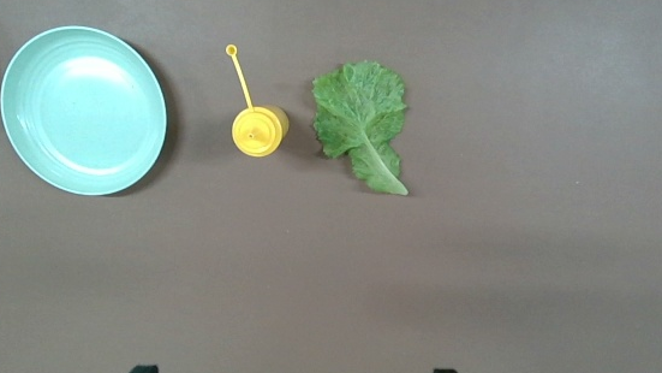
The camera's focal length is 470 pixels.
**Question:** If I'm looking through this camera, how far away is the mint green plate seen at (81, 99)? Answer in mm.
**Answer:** about 571 millimeters

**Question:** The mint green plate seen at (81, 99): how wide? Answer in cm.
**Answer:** about 19.6 centimeters

